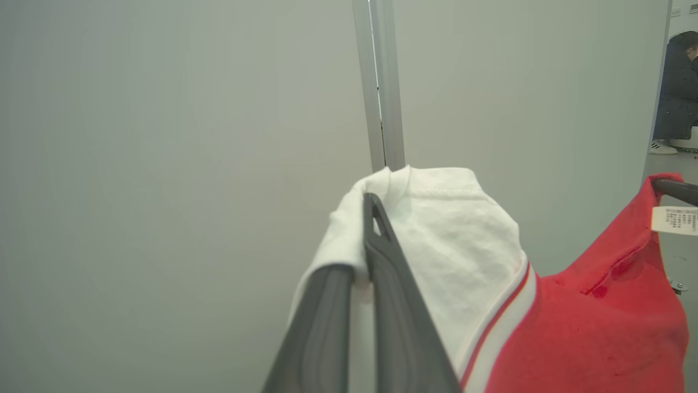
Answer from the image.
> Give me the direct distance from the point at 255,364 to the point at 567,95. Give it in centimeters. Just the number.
95.5
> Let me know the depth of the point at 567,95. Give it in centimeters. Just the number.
66.3
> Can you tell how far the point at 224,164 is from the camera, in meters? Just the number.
0.419
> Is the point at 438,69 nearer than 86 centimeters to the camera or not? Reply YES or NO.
YES
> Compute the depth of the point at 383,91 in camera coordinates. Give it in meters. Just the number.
0.503
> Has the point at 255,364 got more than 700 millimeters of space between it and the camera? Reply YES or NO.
NO
